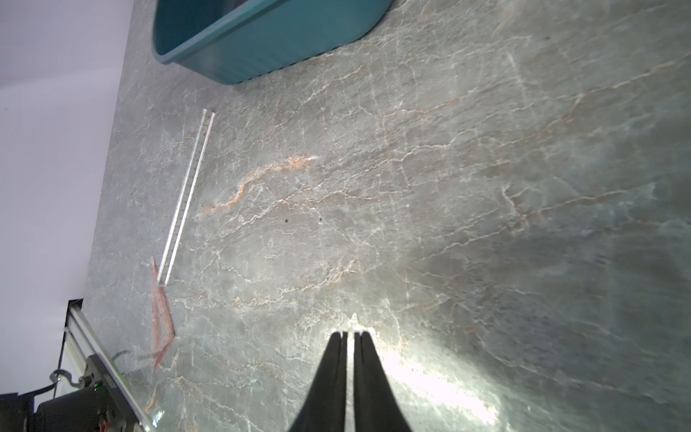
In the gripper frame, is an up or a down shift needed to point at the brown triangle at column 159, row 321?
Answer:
Down.
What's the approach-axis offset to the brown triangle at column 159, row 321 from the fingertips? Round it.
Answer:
Approx. 0.15 metres.
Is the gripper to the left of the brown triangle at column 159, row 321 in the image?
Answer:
Nope.
